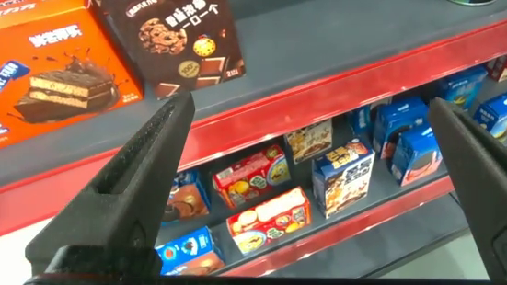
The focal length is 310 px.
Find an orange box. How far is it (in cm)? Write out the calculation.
Location: (63, 79)
Opposite edges: (27, 1), (68, 123)
Size in pixels = √((68 − 27)² + (123 − 1)²) = 129 px
Real size ≈ 9.9 cm
Distance from the camera = focal length × real size ÷ size in pixels = 310 × 9.9 ÷ 129 = 23.8 cm
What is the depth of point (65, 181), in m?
0.245
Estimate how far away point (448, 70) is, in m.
0.335
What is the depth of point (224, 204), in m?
0.617
